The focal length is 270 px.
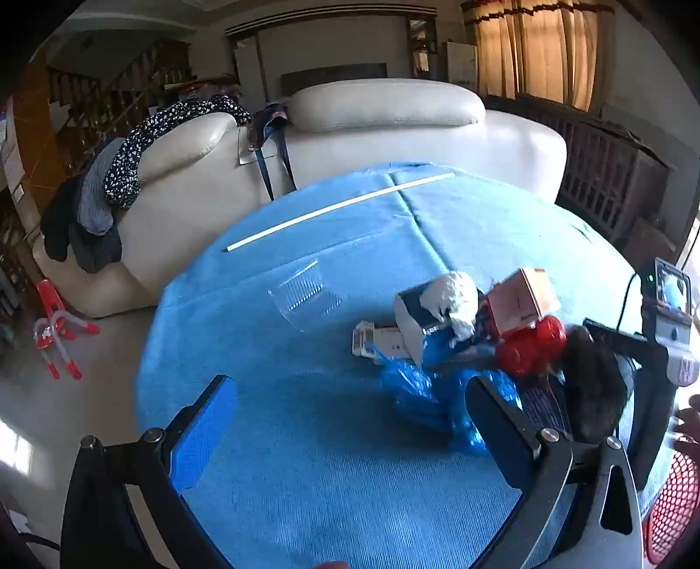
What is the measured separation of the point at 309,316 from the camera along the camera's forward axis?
0.313 m

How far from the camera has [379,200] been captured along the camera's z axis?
1.694 feet

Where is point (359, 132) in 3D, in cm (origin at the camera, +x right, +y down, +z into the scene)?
(2.6, -42.8, 58.7)

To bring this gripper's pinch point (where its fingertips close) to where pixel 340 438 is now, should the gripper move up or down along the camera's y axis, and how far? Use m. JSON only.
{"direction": "down", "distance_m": 0.083}

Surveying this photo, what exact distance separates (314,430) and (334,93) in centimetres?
69.0

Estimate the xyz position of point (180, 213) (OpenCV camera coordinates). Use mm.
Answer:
(-529, -272, 691)

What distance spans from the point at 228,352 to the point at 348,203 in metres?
0.369

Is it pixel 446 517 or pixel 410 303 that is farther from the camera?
pixel 410 303

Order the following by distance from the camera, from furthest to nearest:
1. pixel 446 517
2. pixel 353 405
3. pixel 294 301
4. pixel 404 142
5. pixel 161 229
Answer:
pixel 161 229, pixel 404 142, pixel 294 301, pixel 353 405, pixel 446 517

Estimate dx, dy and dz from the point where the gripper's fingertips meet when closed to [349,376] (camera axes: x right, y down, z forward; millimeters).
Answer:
(1, 38, 123)

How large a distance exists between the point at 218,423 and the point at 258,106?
4.763m

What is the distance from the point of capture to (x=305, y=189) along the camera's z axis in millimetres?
599

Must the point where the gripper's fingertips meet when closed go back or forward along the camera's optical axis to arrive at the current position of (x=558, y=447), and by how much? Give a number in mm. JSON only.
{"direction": "back", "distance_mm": 79}

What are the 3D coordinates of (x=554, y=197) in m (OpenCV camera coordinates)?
(0.723, -0.364, 0.691)

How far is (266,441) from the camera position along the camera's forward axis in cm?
20.9

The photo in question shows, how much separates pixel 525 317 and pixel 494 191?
470 millimetres

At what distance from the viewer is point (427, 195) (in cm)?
52.2

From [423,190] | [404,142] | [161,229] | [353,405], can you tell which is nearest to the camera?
[353,405]

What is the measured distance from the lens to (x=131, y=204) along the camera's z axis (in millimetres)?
606

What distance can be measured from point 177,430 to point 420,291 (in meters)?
0.214

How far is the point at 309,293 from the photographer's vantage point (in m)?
0.341

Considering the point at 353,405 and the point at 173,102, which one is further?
the point at 173,102

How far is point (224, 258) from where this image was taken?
0.427 m

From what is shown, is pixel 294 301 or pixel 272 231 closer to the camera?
pixel 294 301

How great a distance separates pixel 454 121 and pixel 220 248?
64.1 cm

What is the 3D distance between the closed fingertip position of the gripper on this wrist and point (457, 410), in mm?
91

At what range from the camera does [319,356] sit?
10.69 inches
